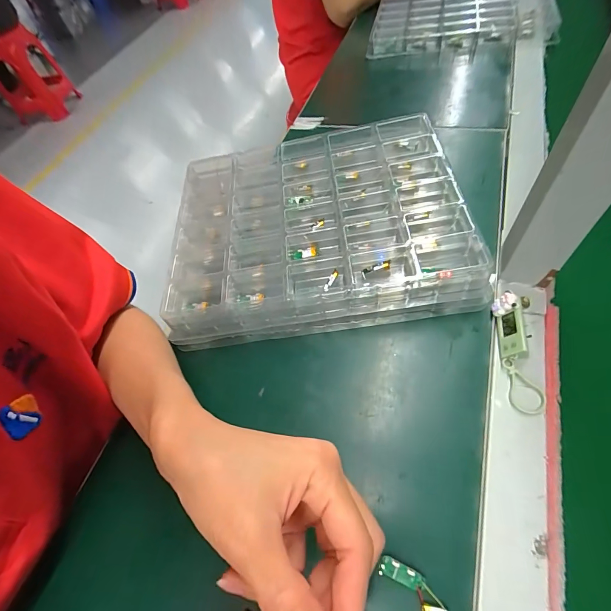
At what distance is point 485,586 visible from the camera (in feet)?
0.681

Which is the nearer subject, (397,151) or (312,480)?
(312,480)

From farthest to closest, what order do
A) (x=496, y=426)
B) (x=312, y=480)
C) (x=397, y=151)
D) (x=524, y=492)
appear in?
(x=397, y=151)
(x=496, y=426)
(x=524, y=492)
(x=312, y=480)

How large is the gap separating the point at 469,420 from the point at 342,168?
30.5 centimetres

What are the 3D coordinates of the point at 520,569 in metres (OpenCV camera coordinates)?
(0.138, 0.168, 0.208)

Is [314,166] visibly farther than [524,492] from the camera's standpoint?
Yes

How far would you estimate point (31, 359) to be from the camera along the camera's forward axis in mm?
231

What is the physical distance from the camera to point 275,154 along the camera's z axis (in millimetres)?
426

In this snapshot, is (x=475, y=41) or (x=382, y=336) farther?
(x=475, y=41)

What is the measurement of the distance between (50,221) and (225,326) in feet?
0.501

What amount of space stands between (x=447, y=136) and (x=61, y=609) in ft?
2.019

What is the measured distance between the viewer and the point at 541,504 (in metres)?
0.225

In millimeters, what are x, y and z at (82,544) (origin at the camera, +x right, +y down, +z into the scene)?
(-174, 187, 257)

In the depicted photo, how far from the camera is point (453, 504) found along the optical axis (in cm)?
23.5

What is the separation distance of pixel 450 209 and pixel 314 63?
0.757 metres

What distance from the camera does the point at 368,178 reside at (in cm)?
37.6

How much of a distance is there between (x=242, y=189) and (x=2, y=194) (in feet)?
0.792

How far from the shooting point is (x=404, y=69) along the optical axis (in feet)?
1.974

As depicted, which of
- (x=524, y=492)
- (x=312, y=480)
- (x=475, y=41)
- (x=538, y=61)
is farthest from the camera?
(x=475, y=41)

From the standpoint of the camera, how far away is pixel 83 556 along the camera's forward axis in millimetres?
253

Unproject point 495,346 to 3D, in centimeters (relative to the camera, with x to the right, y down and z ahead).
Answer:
(16.3, 3.6, 28.8)

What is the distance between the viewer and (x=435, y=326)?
0.309 meters

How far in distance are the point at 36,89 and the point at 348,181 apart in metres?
2.535
